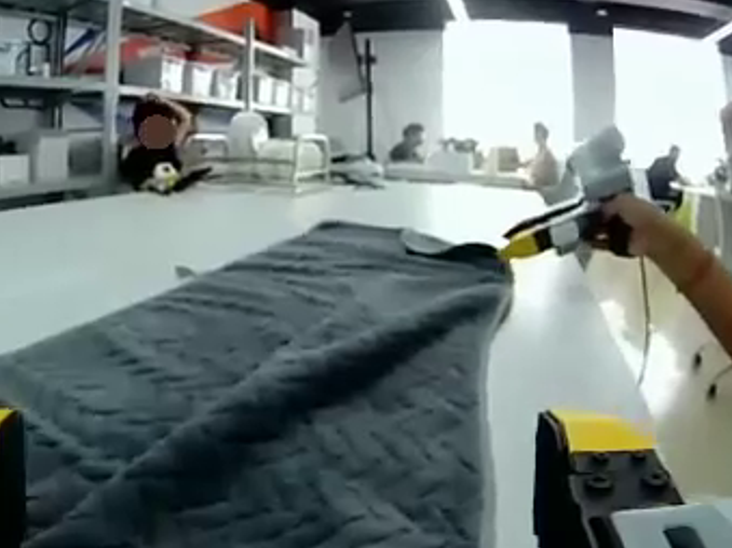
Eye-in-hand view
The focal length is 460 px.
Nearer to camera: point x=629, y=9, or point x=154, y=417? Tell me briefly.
Point x=154, y=417 is nearer.
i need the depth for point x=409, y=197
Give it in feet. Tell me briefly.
Its depth is about 4.6 feet.
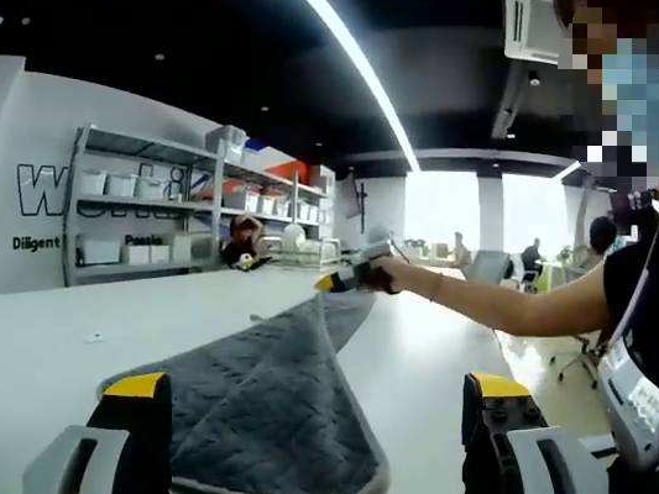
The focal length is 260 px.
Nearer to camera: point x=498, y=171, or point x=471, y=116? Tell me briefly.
Point x=471, y=116 is nearer.
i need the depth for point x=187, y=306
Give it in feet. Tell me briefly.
Its depth is about 1.8 feet.
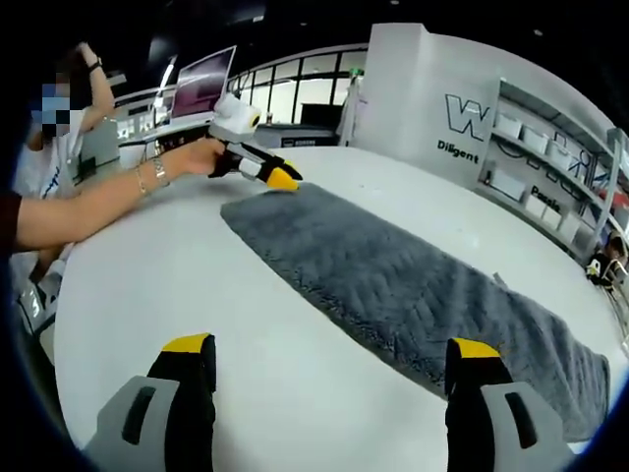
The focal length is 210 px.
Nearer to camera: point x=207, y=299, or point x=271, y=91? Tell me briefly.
Point x=207, y=299 is nearer.
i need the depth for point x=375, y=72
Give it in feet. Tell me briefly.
Its depth is about 6.2 feet.
